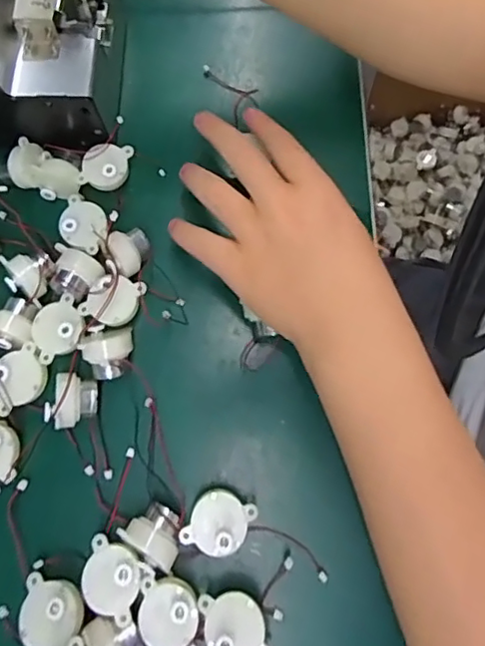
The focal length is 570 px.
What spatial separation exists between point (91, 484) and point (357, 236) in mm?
226

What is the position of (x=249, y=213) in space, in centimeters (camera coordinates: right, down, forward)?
(0.5, -7.0, 35.3)

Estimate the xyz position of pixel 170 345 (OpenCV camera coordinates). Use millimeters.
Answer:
(-49, 11, 399)

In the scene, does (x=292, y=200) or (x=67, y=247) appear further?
(x=67, y=247)

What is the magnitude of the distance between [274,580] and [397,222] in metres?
0.690

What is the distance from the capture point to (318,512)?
0.395 metres

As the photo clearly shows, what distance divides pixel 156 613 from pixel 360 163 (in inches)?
12.33

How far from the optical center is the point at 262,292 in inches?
13.74

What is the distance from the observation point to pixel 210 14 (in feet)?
1.418

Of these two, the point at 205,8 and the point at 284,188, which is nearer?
the point at 284,188

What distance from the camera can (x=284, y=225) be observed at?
347 millimetres

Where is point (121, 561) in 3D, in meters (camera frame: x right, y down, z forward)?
(-0.069, 0.126, 0.359)

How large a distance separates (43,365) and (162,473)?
101mm

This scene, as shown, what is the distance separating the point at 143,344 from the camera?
0.393m

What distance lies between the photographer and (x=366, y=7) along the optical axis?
323 mm

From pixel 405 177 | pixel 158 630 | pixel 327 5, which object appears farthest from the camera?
pixel 405 177

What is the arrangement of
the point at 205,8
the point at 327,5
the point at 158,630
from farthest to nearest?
1. the point at 205,8
2. the point at 158,630
3. the point at 327,5

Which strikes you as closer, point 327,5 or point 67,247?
point 327,5

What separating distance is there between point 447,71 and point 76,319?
29.3cm

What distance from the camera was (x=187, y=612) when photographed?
0.357 metres

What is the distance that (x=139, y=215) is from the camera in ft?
1.325

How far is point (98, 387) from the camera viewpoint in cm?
38.0

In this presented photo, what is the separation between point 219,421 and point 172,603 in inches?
3.89
